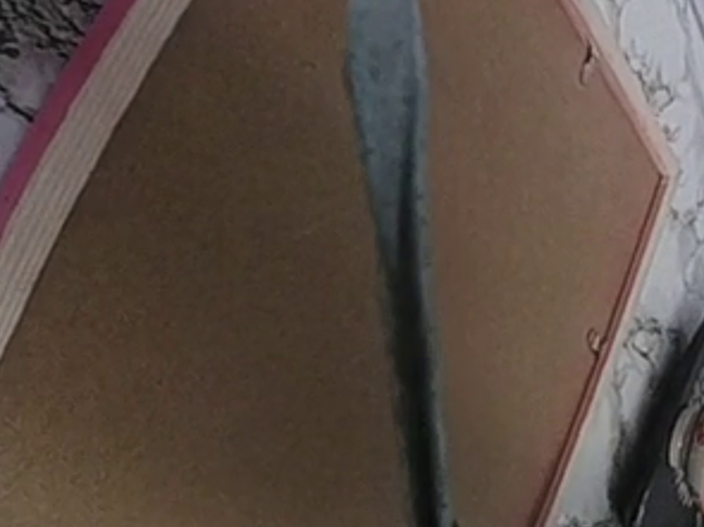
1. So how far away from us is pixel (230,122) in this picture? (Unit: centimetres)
23.4
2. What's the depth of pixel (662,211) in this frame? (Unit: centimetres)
44.6
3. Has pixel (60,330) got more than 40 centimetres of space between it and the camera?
nope
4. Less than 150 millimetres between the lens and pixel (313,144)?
nope
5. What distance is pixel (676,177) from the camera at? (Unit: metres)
0.459
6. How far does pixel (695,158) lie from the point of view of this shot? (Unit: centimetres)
52.7
